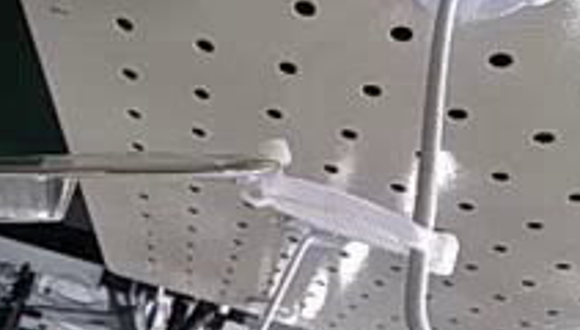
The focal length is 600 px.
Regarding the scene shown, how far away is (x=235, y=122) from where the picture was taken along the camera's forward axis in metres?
0.244

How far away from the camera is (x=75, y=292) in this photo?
7.725 ft

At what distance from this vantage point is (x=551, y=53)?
17.9 centimetres

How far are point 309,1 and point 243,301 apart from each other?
0.335 metres

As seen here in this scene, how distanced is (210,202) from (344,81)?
13.6 centimetres

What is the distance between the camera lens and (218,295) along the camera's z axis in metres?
0.474

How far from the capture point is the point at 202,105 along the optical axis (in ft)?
0.780

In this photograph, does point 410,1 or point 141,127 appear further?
point 141,127

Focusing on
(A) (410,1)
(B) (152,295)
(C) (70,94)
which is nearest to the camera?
(A) (410,1)

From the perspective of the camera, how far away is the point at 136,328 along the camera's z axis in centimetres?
264.9

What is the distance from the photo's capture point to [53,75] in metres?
0.241

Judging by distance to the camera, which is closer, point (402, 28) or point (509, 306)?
point (402, 28)

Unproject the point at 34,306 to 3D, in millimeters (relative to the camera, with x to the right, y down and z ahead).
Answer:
(-1040, 577, 2279)

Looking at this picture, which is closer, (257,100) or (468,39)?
(468,39)

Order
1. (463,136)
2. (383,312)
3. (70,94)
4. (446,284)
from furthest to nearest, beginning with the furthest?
(383,312)
(446,284)
(70,94)
(463,136)

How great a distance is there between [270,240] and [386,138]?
13.4 centimetres

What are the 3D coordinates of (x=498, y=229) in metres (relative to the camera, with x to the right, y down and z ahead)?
(0.090, 0.029, 0.274)

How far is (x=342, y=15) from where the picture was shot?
7.14 inches

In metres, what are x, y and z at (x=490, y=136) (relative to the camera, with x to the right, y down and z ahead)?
(0.068, -0.010, 0.217)

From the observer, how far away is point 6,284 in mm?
2260

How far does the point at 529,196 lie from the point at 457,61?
0.083 m

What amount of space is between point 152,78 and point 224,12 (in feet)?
0.173

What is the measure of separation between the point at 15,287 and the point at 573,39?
243.1 cm
